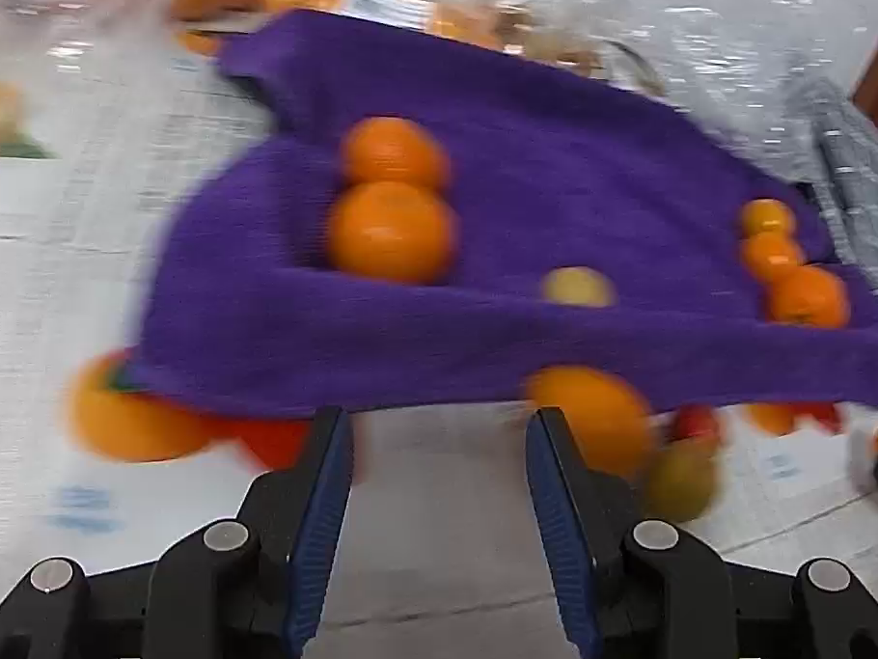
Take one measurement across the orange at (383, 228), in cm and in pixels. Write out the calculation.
True span ≈ 4.3 cm
Opposite edges: (329, 219), (455, 242)
Span in the image = √((455 - 329)² + (242 - 219)²) = 128 px
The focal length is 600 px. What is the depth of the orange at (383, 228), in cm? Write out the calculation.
Depth = focal length × true span / span in the image = 600 × 4.3 / 128 = 20.2 cm
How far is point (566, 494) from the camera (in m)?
0.09
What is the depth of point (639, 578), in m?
0.07
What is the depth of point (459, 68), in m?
0.33
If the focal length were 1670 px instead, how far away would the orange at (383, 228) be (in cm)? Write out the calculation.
Depth = focal length × true span / span in the image = 1670 × 4.3 / 128 = 56.1 cm
